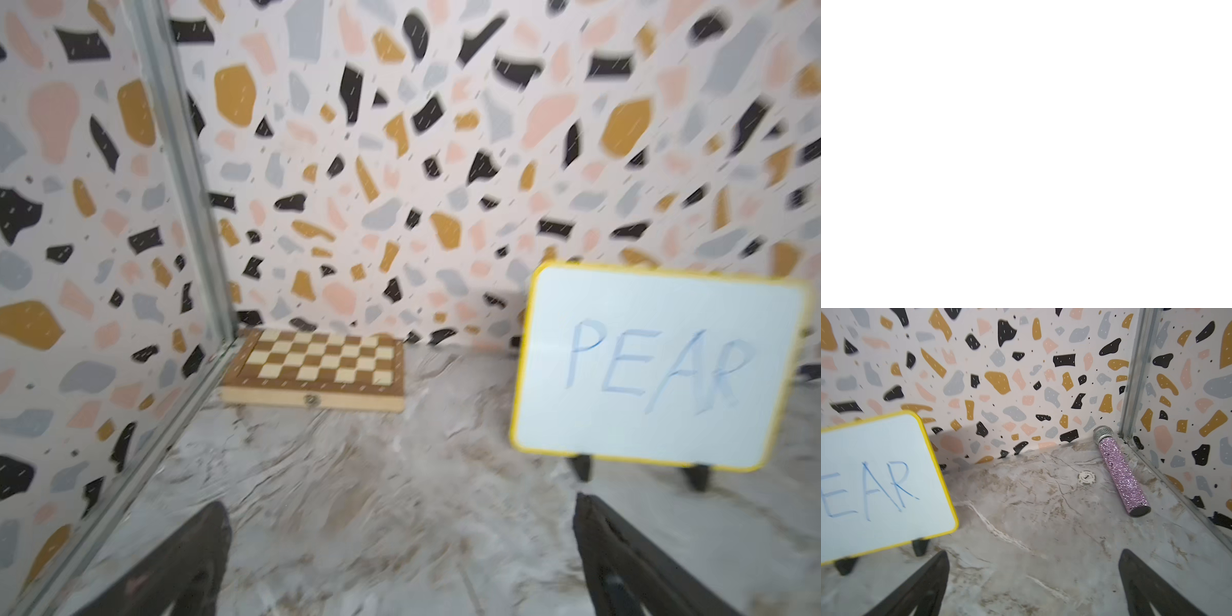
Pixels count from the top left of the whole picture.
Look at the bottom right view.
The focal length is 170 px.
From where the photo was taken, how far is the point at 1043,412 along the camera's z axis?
463 mm

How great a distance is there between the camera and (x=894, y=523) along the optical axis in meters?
0.319

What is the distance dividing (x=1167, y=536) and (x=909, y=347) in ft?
1.867

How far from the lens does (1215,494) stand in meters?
0.301

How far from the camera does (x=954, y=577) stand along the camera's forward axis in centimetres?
28.9

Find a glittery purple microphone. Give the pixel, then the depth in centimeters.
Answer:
(1120,470), 33.6 centimeters

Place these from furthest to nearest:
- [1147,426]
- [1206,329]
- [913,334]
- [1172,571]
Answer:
[1147,426] → [913,334] → [1206,329] → [1172,571]

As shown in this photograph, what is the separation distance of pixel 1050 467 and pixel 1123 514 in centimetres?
19.1

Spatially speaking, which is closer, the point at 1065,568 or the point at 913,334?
the point at 1065,568

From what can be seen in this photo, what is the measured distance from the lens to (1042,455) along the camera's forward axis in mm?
473

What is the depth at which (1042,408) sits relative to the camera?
457mm

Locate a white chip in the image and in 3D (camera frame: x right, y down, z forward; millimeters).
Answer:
(1086,478), at (137, 34, 386)

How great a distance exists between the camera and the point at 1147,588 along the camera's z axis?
71 millimetres

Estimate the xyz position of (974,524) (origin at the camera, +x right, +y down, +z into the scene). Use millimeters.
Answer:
(-104, 117, 354)

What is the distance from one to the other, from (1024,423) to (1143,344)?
0.325 meters

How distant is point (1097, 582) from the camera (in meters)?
0.245

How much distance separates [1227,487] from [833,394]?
0.782 meters

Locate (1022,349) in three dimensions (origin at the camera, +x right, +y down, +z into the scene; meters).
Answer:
(-0.007, -0.228, 0.375)
